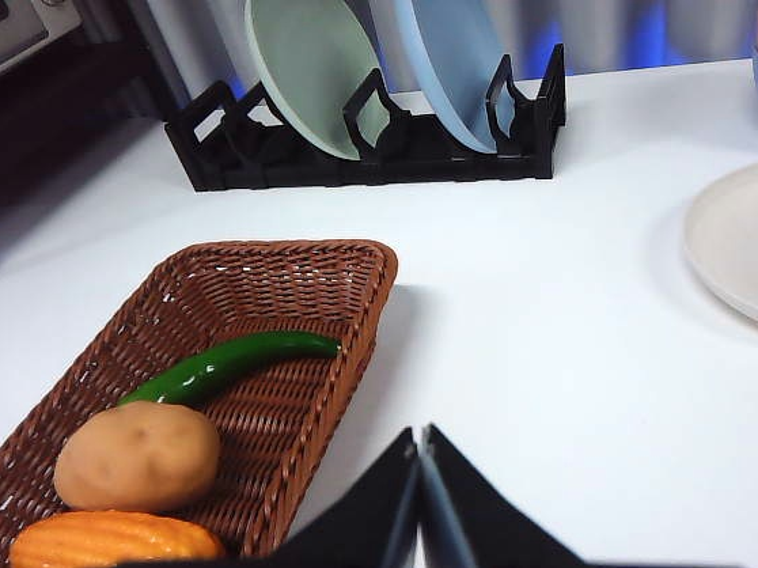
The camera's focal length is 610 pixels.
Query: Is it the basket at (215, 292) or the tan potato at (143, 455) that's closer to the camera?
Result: The tan potato is nearer.
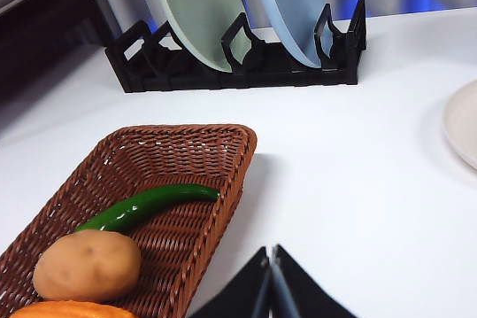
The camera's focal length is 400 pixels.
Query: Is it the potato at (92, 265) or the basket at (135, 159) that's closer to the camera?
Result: The potato is nearer.
